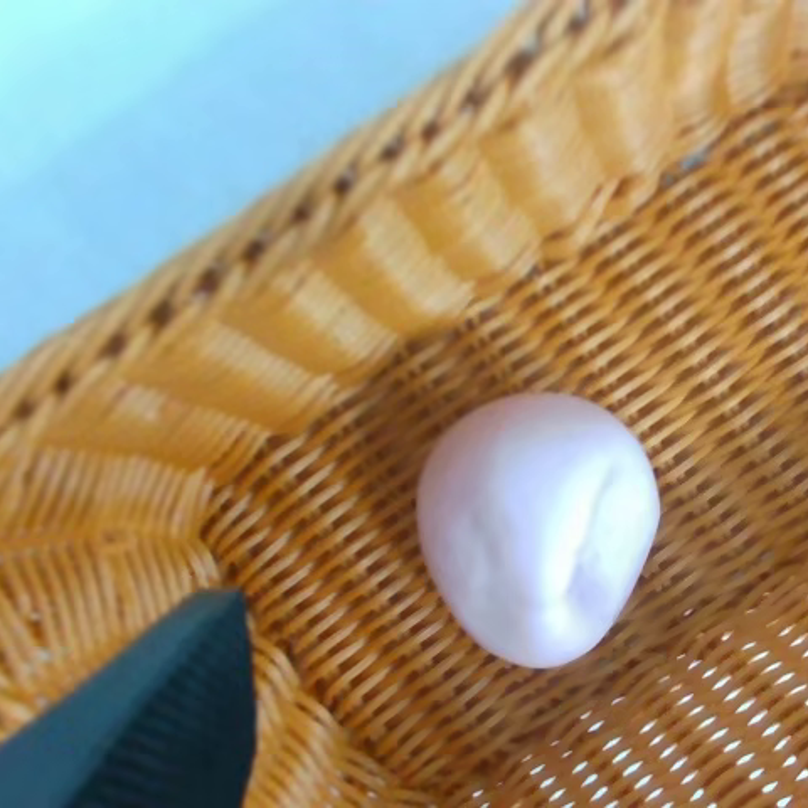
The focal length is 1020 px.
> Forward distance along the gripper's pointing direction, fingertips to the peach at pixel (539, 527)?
roughly 10.6 cm
